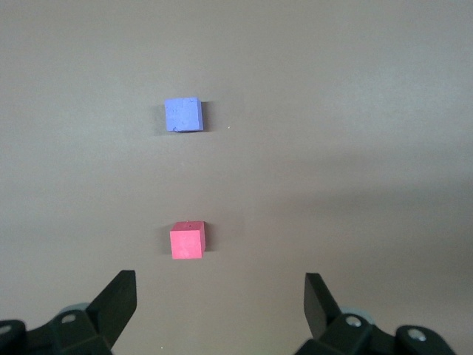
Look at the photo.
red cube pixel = [186, 242]
